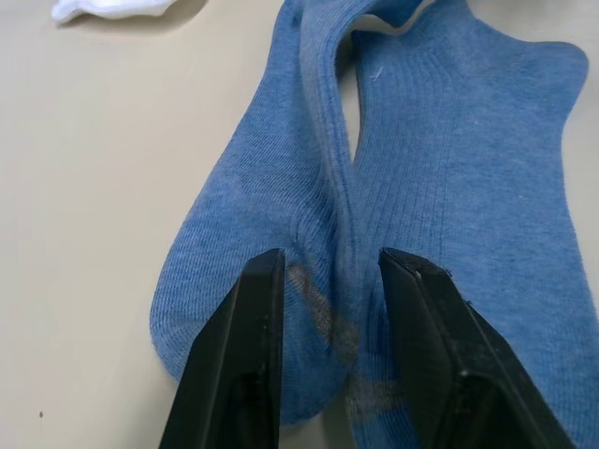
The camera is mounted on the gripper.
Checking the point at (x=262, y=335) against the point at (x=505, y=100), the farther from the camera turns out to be the point at (x=505, y=100).
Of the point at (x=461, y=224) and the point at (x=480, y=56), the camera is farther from the point at (x=480, y=56).
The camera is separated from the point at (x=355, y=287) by 9 cm.
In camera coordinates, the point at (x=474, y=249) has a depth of 11 cm.
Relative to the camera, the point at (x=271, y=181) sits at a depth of 12 cm.
